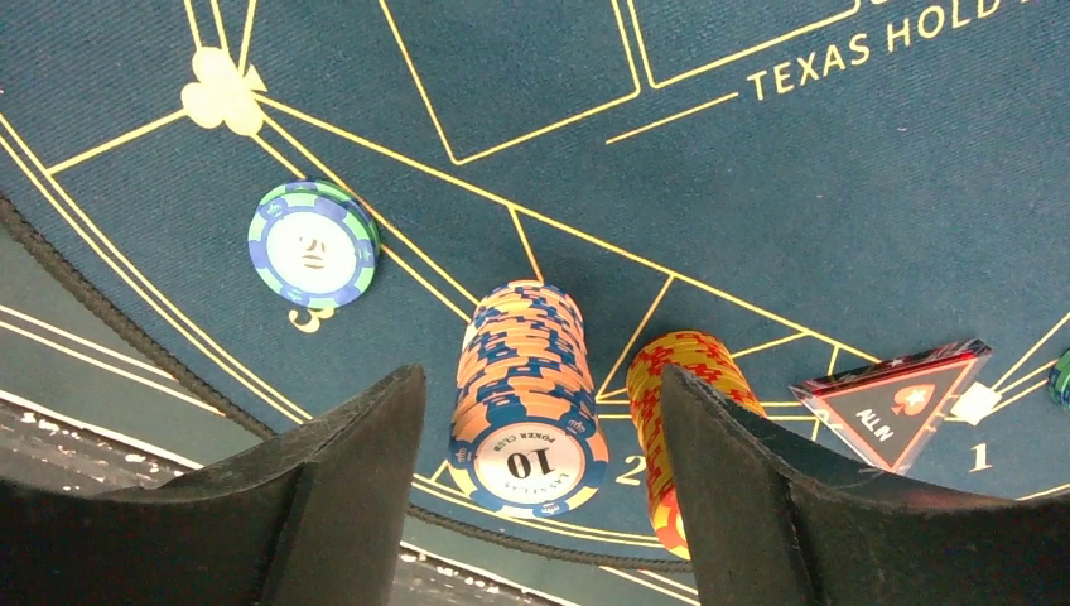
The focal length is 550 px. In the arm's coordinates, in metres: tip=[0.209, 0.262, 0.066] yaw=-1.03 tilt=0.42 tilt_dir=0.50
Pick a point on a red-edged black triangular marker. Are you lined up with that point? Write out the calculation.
Red-edged black triangular marker: at (882, 403)
Where the gripper would land: (538, 407)
Gap right in the image ≈ 0.133 m
Gap up in the image ≈ -0.032 m
Image right, in the arm's axes = (cos(yaw), sin(yaw)) = (cos(-1.03), sin(-1.03)) = (0.515, -0.857)
Image up, in the arm's axes = (-sin(yaw), cos(yaw)) = (0.857, 0.515)
Move = gap right × image right + gap up × image up = 0.133 × (0.515, -0.857) + (-0.032) × (0.857, 0.515) = (0.041, -0.130) m
New position = tip + move = (0.209, 0.262) + (0.041, -0.130) = (0.250, 0.132) m
Length of the move = √(0.041² + (-0.130)²) = 0.136 m
Lined up (within 0.02 m)? 0.136 ≥ 0.02, so no
